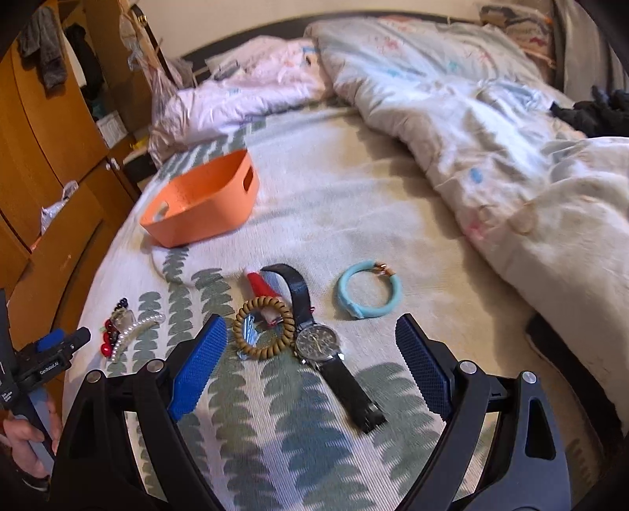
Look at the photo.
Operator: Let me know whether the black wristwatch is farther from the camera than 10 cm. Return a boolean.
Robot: true
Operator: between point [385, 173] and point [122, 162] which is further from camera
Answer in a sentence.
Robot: My answer is point [122, 162].
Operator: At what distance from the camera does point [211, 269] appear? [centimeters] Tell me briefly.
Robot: Depth: 28.6 cm.
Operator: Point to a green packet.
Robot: I don't see a green packet.
